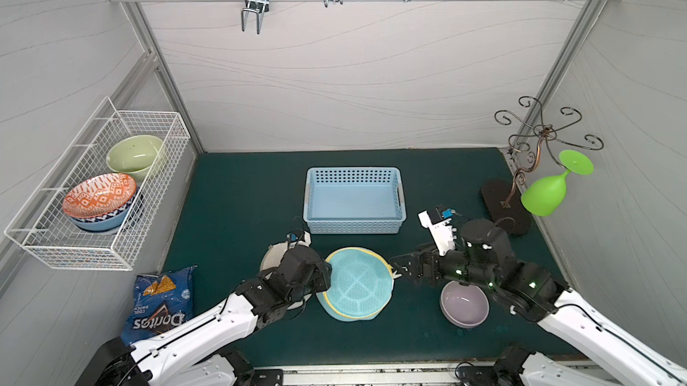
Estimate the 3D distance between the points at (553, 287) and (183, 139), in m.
0.82
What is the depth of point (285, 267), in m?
0.63
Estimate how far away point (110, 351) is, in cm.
43.3
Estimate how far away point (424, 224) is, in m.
0.66
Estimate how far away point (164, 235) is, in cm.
102.9
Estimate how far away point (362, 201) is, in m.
1.10
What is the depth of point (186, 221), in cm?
105.8
